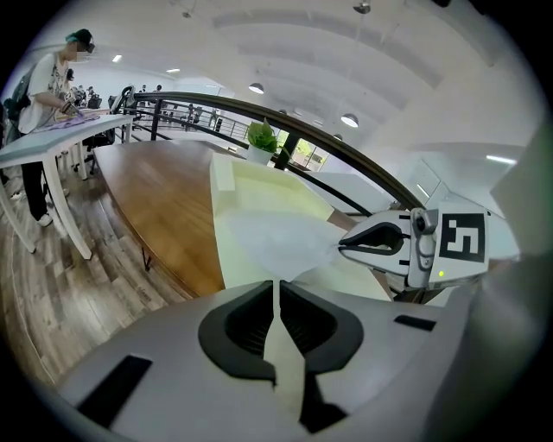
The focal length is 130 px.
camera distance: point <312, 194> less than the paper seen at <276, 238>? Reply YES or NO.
NO
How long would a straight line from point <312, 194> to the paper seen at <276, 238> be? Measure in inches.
about 9.6 inches
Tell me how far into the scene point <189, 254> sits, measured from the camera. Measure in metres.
about 0.148 metres
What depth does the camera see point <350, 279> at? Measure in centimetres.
about 22.4 centimetres
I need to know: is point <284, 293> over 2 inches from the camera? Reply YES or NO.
YES
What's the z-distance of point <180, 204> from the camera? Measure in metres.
about 0.209 metres
